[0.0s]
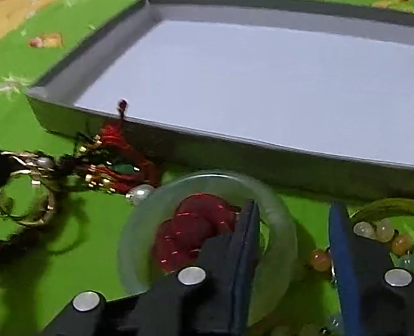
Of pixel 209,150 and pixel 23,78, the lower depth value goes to pixel 209,150.
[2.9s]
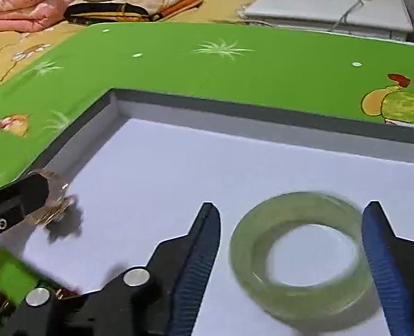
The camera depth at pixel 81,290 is 0.192 m.
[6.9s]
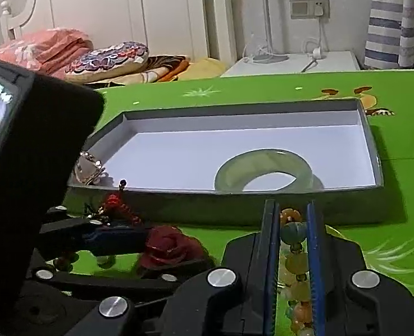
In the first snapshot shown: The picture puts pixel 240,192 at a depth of 0.151 m.
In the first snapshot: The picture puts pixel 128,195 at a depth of 0.184 m.
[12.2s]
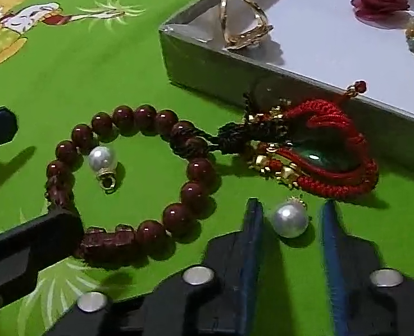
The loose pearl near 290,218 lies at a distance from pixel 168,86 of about 0.106 m.
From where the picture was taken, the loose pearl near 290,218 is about 0.120 m away.
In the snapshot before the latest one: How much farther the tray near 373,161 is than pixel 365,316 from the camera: 0.177 m.
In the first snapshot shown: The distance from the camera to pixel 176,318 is 0.069 m.
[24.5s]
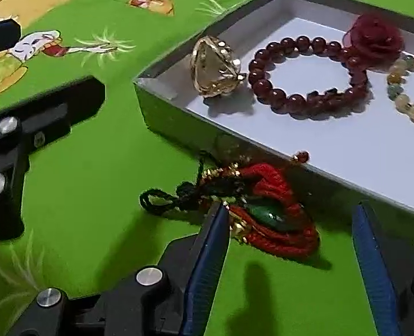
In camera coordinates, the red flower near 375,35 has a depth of 0.207 m.
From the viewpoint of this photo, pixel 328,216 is 0.151 m away.
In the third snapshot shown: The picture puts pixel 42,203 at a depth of 0.105 m.
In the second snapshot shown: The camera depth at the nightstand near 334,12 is 0.933 m.
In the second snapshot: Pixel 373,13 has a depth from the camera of 0.906 m.
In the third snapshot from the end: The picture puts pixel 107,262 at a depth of 0.243 m.
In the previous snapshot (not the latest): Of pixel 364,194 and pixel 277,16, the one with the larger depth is pixel 277,16.
